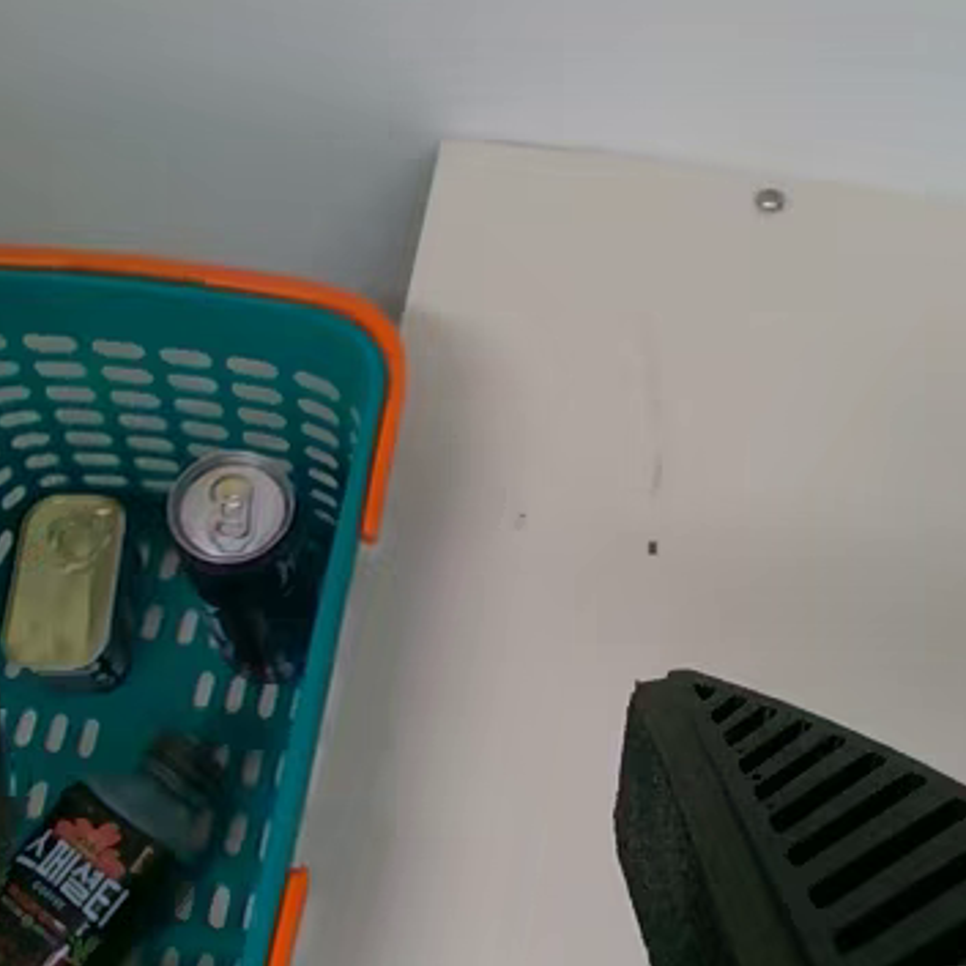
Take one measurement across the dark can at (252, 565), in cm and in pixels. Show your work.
Actual size ≈ 5.7 cm
Edge pixels: (198, 591), (315, 537)
Apparent size = sqrt((315 - 198)^2 + (591 - 537)^2) = 129 px
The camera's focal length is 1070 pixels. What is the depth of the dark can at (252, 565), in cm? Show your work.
Depth = focal length * actual size / apparent size = 1070 * 5.7 / 129 = 47.3 cm
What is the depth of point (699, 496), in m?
0.469
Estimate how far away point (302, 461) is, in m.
0.558
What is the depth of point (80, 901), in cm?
47.6
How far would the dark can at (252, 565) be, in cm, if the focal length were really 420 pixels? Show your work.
Depth = focal length * actual size / apparent size = 420 * 5.7 / 129 = 18.6 cm
